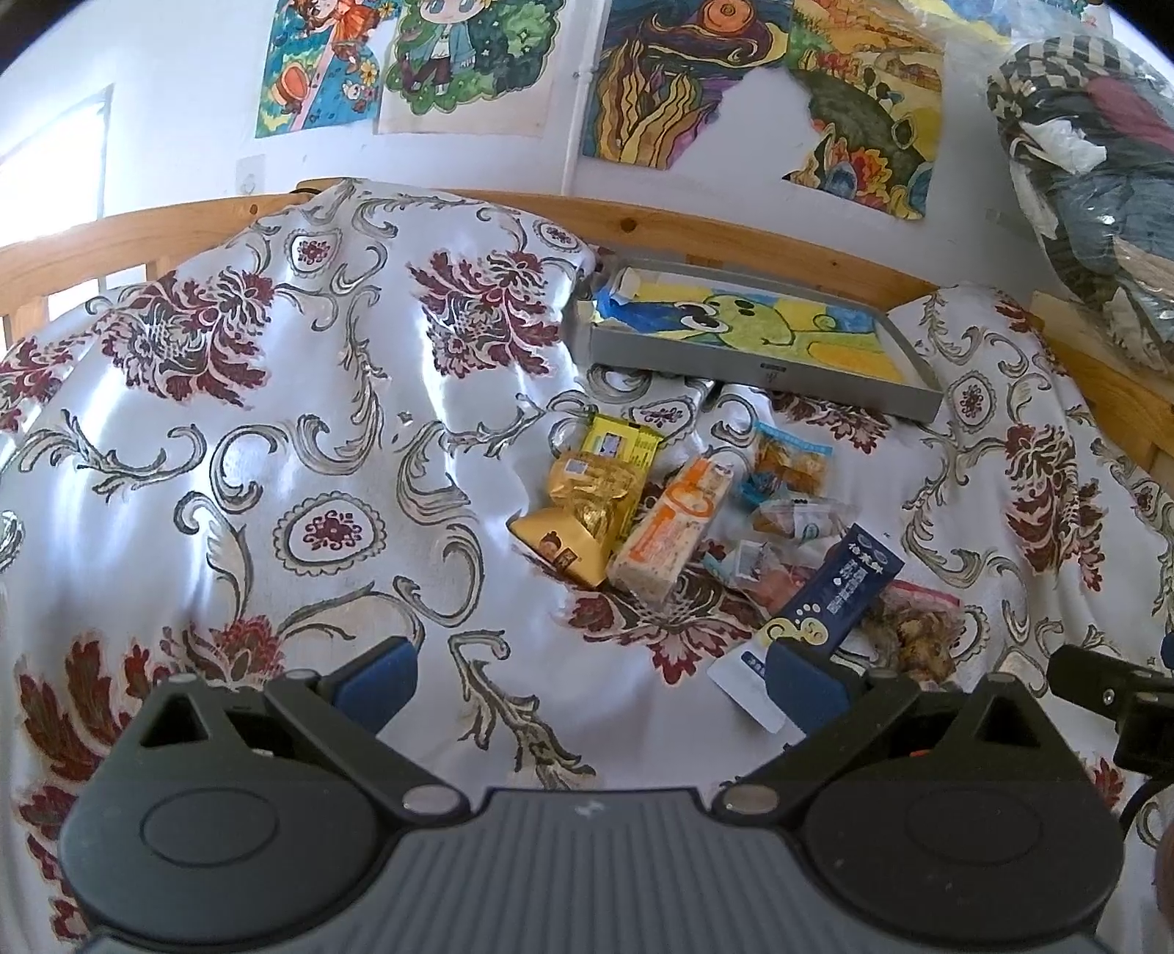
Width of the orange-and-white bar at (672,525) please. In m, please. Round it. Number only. 0.03
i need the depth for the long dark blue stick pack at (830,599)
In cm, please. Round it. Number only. 28
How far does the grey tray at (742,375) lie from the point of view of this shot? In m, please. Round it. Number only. 0.47
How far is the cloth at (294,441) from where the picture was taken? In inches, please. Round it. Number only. 12
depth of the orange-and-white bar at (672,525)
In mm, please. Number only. 325
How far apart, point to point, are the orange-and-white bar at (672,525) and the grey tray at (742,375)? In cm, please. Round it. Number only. 22
